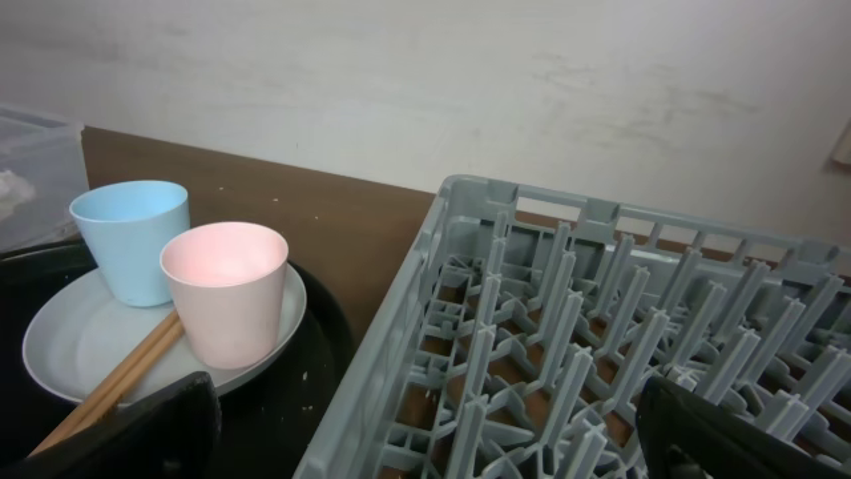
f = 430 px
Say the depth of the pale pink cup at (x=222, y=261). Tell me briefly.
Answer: 314 millimeters from the camera.
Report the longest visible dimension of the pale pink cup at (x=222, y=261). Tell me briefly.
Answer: 101 millimeters, roughly.
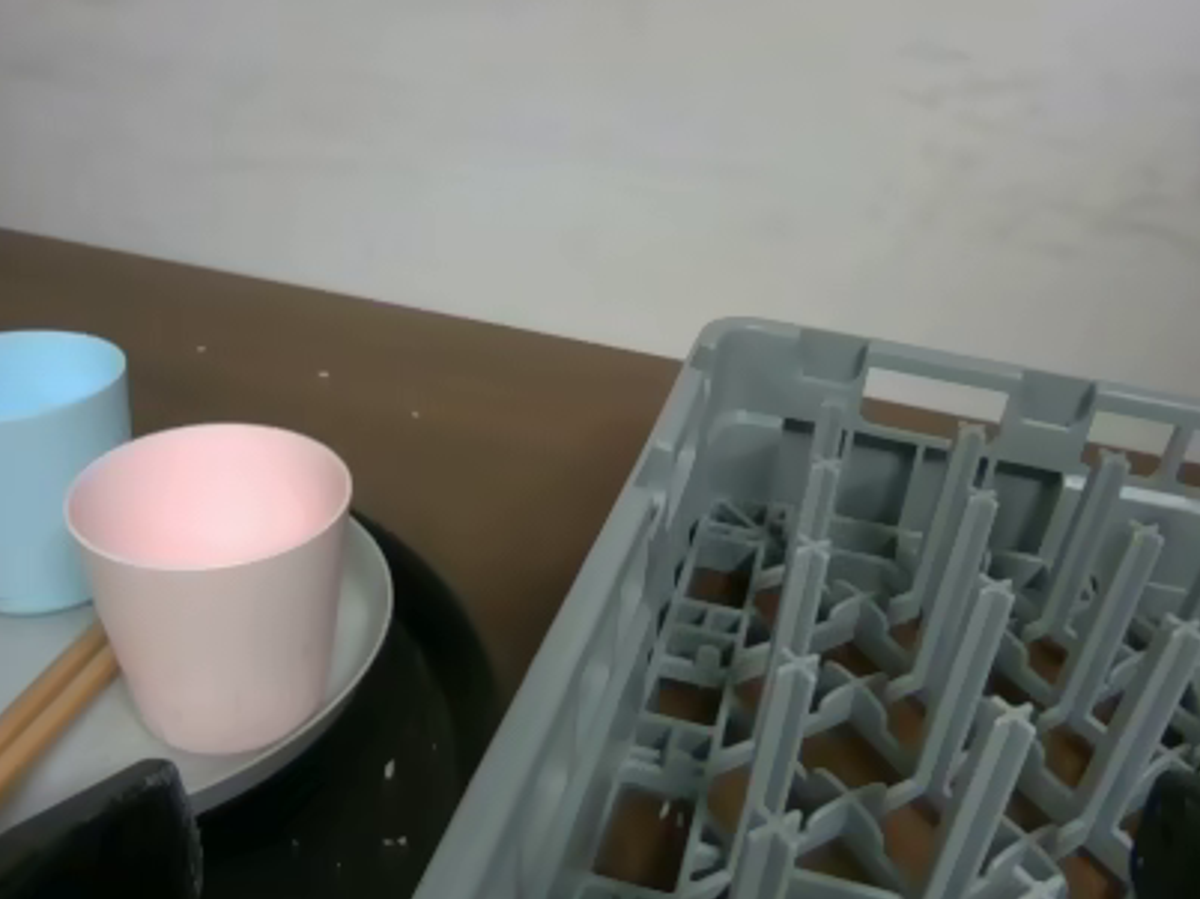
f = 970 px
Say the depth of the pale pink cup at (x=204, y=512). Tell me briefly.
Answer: 314 millimeters from the camera.
